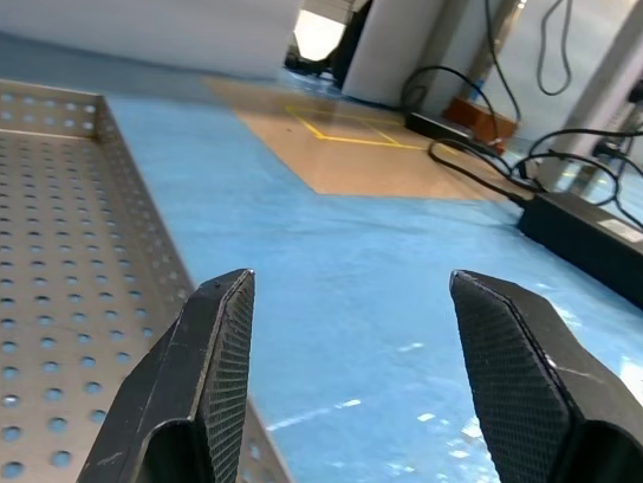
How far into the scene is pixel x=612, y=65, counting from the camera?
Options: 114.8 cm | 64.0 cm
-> 64.0 cm
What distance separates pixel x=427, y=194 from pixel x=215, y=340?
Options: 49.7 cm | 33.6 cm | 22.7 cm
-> 49.7 cm
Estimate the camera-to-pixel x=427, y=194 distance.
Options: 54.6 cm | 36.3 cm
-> 54.6 cm
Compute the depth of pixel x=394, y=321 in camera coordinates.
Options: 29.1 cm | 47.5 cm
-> 29.1 cm
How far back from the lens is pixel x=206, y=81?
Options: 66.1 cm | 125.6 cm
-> 66.1 cm
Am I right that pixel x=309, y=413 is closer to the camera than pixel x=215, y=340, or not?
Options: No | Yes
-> No
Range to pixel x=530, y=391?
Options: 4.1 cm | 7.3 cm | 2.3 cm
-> 7.3 cm
